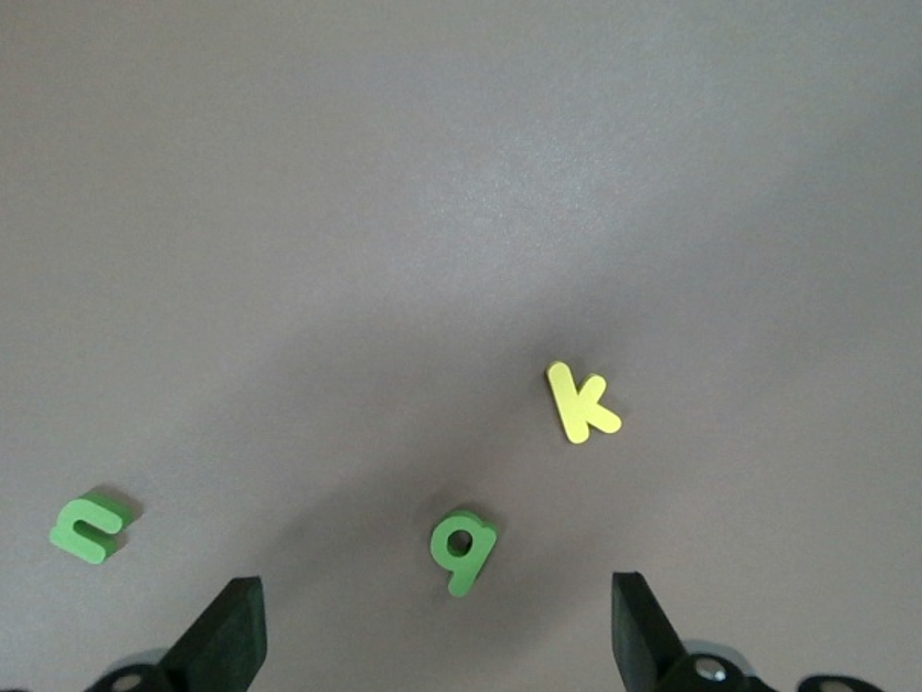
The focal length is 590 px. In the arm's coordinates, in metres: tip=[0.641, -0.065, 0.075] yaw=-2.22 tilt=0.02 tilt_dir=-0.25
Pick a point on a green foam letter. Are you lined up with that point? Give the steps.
Green foam letter: pixel (464, 557)
Going straight down, the gripper lands at: (452, 494)
Offset right in the image ≈ 0.005 m
Offset up in the image ≈ -0.024 m
Image right, in the arm's axes = (cos(yaw), sin(yaw)) = (cos(-2.22), sin(-2.22)) = (-0.605, -0.797)
Image up, in the arm's axes = (-sin(yaw), cos(yaw)) = (0.797, -0.605)
Move = offset right · image right + offset up · image up = 0.005 · (-0.605, -0.797) + (-0.024) · (0.797, -0.605) = (-0.022, 0.011) m
New position = tip + move = (0.641, -0.065) + (-0.022, 0.011) = (0.619, -0.054) m
Length of the move = √((-0.022)² + 0.011²) = 0.025 m
Lined up (within 0.02 m)? 0.025 ≥ 0.02, so no
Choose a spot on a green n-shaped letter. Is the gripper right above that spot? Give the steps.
Green n-shaped letter: pixel (90, 519)
Going straight down, the gripper lands at: (452, 494)
Offset right in the image ≈ -0.146 m
Offset up in the image ≈ -0.006 m
Image right, in the arm's axes = (cos(yaw), sin(yaw)) = (cos(-2.22), sin(-2.22)) = (-0.605, -0.797)
Image up, in the arm's axes = (-sin(yaw), cos(yaw)) = (0.797, -0.605)
Move = offset right · image right + offset up · image up = -0.146 · (-0.605, -0.797) + (-0.006) · (0.797, -0.605) = (0.084, 0.120) m
New position = tip + move = (0.641, -0.065) + (0.084, 0.120) = (0.725, 0.055) m
Length of the move = √(0.084² + 0.120²) = 0.146 m
Lined up (within 0.02 m)? 0.146 ≥ 0.02, so no
